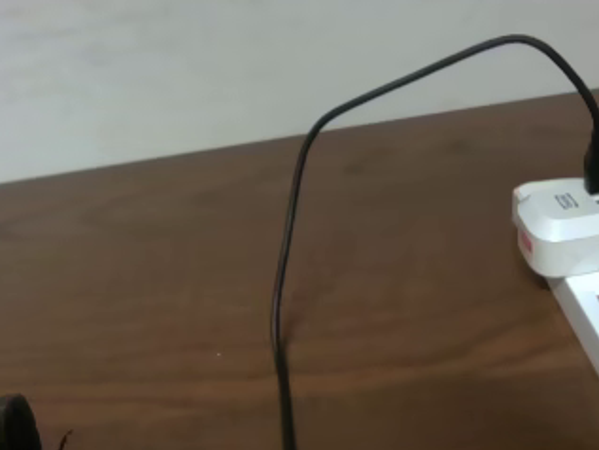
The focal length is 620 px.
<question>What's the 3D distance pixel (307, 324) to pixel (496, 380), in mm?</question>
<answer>117 mm</answer>
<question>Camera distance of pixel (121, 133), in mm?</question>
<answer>636 mm</answer>
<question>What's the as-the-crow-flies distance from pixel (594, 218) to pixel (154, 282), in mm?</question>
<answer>293 mm</answer>
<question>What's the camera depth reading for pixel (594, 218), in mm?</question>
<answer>315 mm</answer>
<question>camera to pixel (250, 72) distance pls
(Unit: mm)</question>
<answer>597 mm</answer>
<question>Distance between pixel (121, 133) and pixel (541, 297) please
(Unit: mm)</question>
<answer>453 mm</answer>
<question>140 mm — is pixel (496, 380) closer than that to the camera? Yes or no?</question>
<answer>no</answer>
